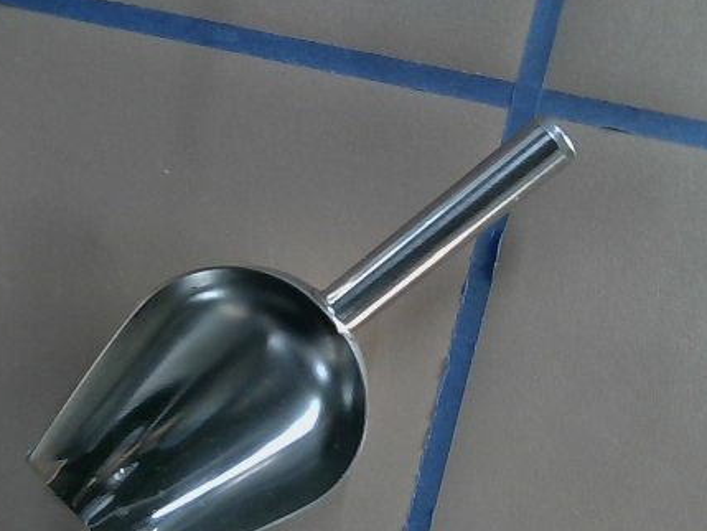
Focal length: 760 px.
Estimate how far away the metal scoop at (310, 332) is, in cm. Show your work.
Physical span ≈ 23.8 cm
Endpoints: (87, 523), (554, 125)
Span in pixels = sqrt((554 - 87)^2 + (523 - 125)^2) = 614 px
Depth = focal length * physical span / span in pixels = 760 * 23.8 / 614 = 29.5 cm
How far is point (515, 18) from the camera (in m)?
0.295
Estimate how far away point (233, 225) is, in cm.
31.3
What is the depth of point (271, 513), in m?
0.295
